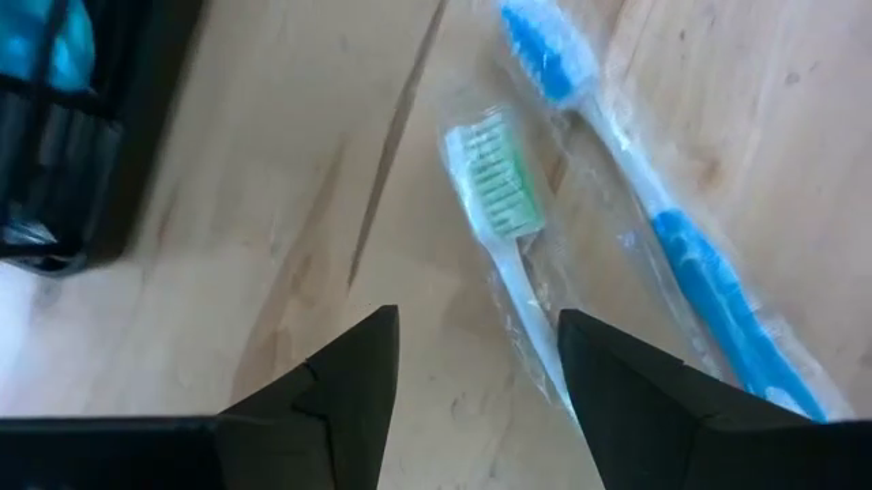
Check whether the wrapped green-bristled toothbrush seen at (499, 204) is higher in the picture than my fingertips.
yes
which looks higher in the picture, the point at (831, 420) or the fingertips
the fingertips
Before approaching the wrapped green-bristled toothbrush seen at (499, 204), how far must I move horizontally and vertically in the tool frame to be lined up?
0.5 centimeters right, 2.7 centimeters up
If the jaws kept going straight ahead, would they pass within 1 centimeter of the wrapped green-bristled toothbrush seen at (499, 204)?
no
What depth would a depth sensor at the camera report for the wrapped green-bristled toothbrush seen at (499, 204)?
11.3 centimeters
